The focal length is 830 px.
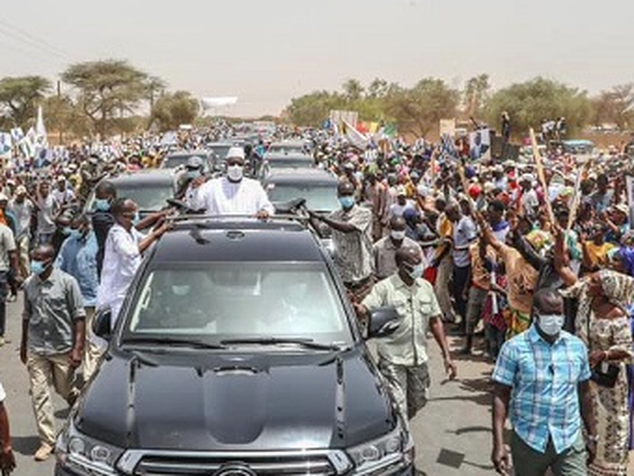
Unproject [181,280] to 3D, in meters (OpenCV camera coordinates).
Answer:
(-0.92, 0.29, 5.59)

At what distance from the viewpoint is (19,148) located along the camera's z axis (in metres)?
30.9

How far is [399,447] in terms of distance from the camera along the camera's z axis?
4.45 m

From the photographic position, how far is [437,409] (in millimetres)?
8432

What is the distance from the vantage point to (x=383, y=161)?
2625cm

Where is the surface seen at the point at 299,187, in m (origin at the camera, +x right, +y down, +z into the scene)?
(-0.31, -0.86, 14.12)

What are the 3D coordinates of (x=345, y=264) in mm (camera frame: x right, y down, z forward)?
(383, 349, 11341)

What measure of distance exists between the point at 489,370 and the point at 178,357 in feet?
19.1

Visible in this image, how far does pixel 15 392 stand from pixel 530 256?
5.38 metres

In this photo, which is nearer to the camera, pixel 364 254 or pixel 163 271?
pixel 163 271

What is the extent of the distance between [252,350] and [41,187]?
40.6ft

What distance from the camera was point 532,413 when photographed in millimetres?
4969

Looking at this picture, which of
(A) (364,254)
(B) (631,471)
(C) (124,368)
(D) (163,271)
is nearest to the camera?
(C) (124,368)

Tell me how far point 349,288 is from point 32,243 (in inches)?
353

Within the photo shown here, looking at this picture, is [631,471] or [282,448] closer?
[282,448]

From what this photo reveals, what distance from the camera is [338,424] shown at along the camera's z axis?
4318mm

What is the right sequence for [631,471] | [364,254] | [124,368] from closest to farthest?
1. [124,368]
2. [631,471]
3. [364,254]

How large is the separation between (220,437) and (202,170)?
14273 millimetres

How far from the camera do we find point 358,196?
1901 cm

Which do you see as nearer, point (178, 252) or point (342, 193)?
point (178, 252)

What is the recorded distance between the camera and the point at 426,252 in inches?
470

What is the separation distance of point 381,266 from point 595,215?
240 inches

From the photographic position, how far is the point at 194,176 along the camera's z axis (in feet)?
50.3
